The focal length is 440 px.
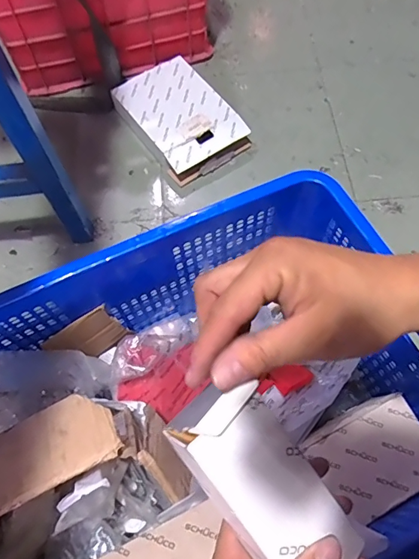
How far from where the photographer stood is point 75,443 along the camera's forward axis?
44.6 cm

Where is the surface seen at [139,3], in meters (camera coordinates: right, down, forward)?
(-0.154, -0.603, 0.958)

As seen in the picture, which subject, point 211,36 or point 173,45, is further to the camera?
point 211,36

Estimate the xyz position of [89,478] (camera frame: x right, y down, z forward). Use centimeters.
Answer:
(-12.6, 20.8, 45.8)

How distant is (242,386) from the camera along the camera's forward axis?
10.03 inches

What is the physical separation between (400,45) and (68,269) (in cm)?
103.4

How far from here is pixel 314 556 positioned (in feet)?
0.85

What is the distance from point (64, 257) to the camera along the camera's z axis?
875mm

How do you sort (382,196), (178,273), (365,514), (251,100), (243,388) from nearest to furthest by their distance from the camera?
(243,388), (365,514), (178,273), (382,196), (251,100)

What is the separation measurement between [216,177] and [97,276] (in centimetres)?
44.2

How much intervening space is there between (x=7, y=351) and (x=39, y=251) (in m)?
0.35

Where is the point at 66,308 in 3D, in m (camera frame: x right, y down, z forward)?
(-0.216, 0.044, 0.659)

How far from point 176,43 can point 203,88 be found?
0.536 feet

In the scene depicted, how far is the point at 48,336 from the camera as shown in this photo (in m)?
0.60

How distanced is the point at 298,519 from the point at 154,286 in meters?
0.42

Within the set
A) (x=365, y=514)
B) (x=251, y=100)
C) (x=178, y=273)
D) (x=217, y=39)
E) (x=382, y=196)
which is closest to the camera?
(x=365, y=514)

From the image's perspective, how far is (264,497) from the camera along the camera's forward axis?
25.7 centimetres

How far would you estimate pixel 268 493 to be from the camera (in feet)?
0.85

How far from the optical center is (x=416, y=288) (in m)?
0.24

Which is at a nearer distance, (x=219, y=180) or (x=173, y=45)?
(x=219, y=180)

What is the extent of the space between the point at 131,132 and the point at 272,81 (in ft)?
1.21

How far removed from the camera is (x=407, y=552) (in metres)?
0.39

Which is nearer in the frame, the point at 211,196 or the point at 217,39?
the point at 211,196
